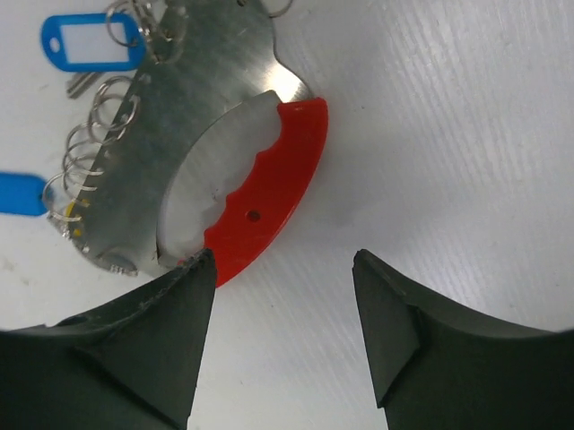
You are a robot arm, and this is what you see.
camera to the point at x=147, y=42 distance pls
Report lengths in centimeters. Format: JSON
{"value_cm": 14.1}
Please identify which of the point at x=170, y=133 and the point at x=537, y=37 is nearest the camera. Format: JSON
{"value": "point at x=537, y=37"}
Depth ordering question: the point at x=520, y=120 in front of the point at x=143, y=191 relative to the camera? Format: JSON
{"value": true}
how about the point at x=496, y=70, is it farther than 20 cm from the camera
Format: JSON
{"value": false}
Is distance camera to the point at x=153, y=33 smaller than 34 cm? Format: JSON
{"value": true}
